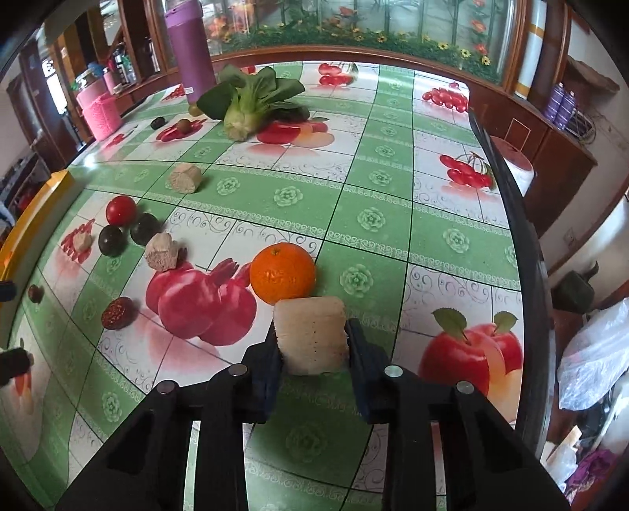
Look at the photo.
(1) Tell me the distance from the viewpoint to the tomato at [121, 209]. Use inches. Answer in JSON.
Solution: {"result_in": 6.3}
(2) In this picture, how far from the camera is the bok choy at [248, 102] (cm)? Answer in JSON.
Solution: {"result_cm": 22.1}
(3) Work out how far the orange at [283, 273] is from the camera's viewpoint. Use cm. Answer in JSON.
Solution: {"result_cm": 11.9}
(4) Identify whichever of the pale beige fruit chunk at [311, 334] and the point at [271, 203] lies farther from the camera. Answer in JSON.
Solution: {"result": "point at [271, 203]"}
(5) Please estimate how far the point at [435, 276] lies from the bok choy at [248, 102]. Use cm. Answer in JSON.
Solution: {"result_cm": 25.3}
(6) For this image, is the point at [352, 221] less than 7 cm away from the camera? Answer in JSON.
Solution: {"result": false}
